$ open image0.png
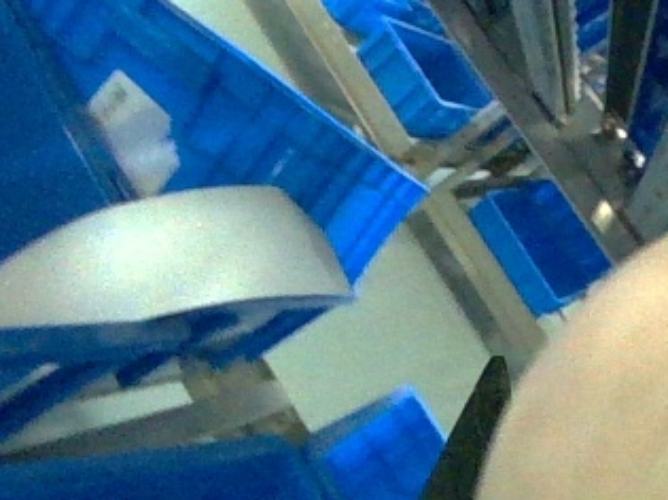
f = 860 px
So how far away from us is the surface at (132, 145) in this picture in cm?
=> About 72.1 centimetres.
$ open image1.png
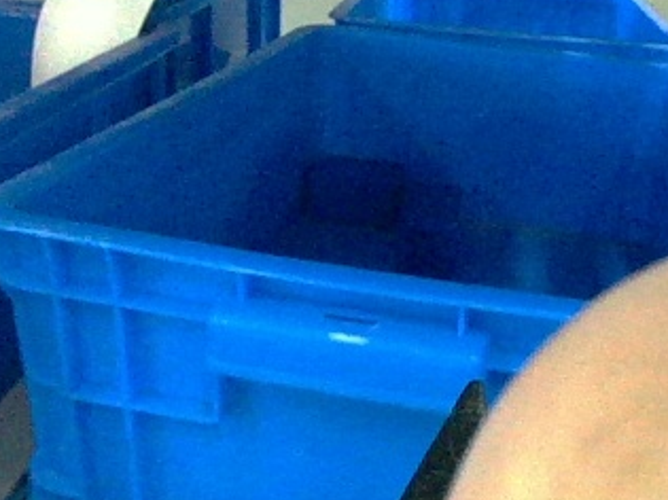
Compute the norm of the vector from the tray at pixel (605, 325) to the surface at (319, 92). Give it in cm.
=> Around 64.6 centimetres, point to point.
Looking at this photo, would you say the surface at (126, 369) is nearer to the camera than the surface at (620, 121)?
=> Yep.
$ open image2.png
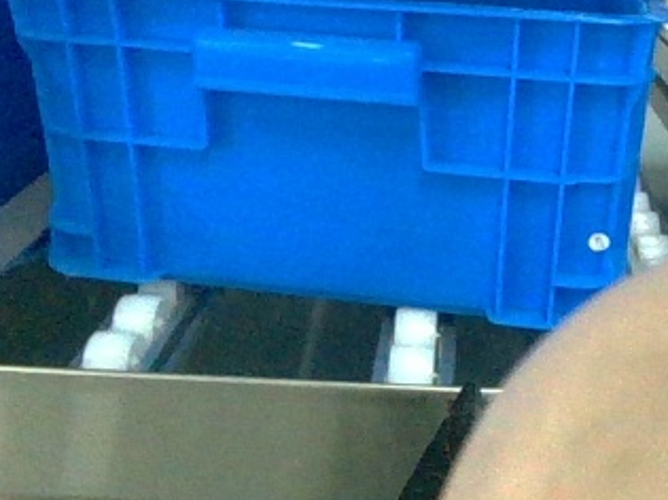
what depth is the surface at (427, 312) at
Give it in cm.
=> That's 44.6 centimetres.
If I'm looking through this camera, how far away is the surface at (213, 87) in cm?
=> The depth is 39.7 centimetres.
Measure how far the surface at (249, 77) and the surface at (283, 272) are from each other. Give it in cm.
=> 10.9 centimetres or so.
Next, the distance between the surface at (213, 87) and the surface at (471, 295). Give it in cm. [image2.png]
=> Close to 16.0 centimetres.
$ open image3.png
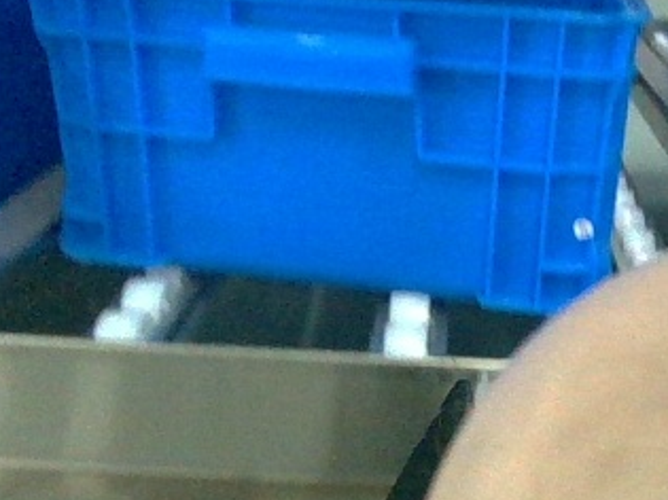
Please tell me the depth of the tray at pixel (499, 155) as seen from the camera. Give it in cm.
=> The camera is 41.2 centimetres from the tray at pixel (499, 155).
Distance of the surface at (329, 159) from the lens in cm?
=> Close to 44.1 centimetres.
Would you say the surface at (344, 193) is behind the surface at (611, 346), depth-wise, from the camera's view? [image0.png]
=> Yep.
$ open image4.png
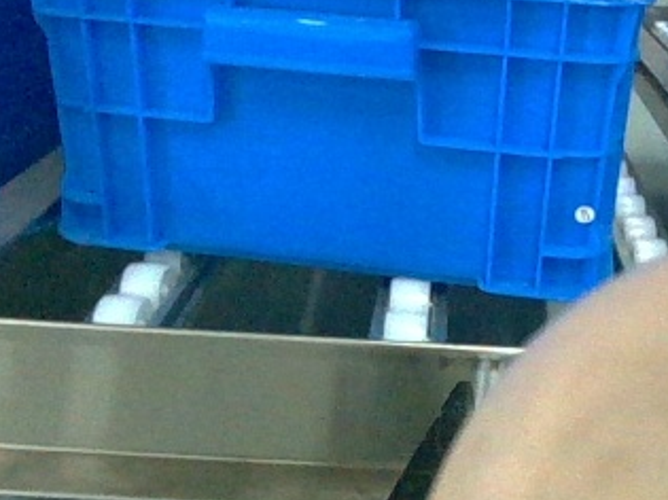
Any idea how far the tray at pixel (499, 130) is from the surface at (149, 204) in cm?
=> Somewhere around 19.6 centimetres.
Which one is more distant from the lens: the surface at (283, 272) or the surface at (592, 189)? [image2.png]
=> The surface at (283, 272), I'd say.
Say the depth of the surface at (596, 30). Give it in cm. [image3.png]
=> It's roughly 37.7 centimetres from the lens.
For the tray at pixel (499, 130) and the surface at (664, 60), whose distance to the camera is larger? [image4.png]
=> The surface at (664, 60).
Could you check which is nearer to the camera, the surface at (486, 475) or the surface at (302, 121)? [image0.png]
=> Pretty sure it's the surface at (486, 475).
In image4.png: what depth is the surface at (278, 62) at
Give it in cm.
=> 40.8 centimetres.
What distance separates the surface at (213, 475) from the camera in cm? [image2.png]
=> 39.2 centimetres, roughly.
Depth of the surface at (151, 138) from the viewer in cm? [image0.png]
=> 72.4 centimetres.
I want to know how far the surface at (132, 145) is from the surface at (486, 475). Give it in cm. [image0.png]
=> Just about 67.0 centimetres.
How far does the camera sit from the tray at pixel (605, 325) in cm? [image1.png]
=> It's 8.1 centimetres away.
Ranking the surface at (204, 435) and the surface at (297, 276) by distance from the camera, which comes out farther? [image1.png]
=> Farther: the surface at (204, 435)
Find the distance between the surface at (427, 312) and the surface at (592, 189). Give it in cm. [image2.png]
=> They're about 11.1 centimetres apart.
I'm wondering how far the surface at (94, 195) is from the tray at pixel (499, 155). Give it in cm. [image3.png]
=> Close to 22.7 centimetres.
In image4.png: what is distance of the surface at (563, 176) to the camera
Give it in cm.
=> 41.5 centimetres.
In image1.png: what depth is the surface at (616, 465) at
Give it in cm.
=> Approximately 6.8 centimetres.
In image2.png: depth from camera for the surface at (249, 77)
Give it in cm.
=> Looks like 39.1 centimetres.
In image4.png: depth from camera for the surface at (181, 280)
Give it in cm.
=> Its depth is about 50.3 centimetres.
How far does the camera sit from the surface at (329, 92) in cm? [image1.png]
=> Its depth is about 71.4 centimetres.
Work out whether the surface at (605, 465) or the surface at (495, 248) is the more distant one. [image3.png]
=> Looks like the surface at (495, 248).
